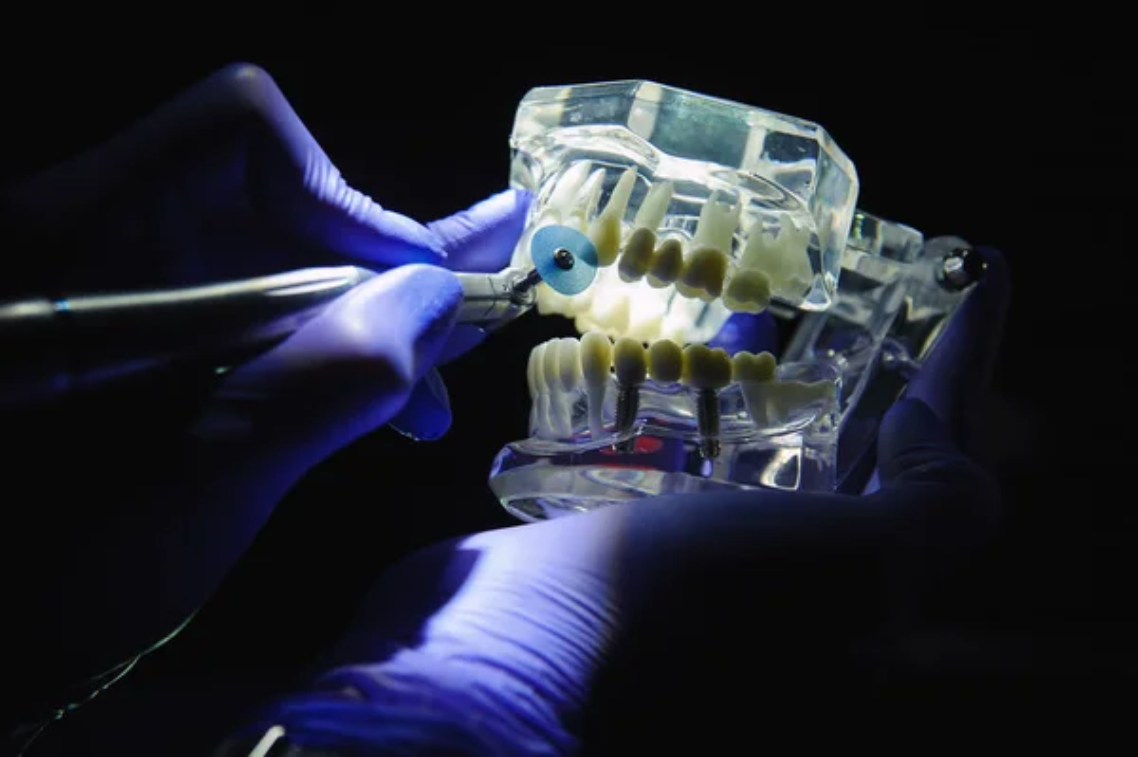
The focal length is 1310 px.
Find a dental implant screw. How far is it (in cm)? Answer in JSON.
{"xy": [708, 422], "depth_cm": 26.2}
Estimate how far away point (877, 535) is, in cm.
24.6
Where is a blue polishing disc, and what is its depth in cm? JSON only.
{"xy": [564, 258], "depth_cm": 24.5}
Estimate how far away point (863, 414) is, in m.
0.297
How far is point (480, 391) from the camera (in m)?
0.326
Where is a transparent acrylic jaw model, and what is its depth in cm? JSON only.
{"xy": [683, 283], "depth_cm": 25.8}
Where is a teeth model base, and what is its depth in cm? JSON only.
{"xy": [659, 425], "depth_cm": 26.6}
